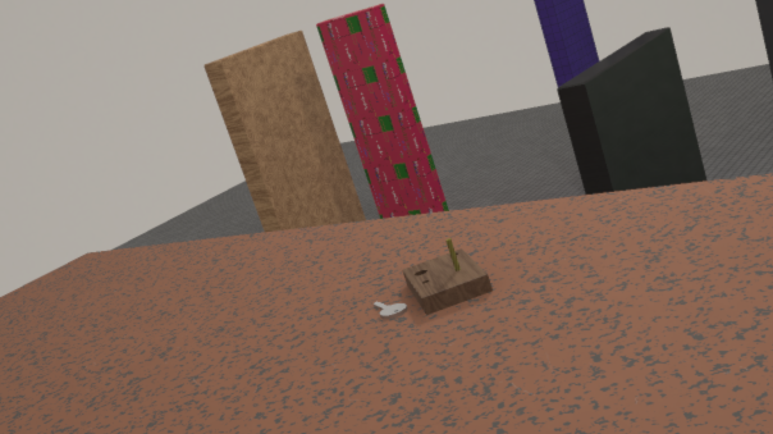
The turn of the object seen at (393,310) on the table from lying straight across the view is 64 deg.
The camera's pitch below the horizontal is 14 deg.
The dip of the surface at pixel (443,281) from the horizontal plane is 0 deg.
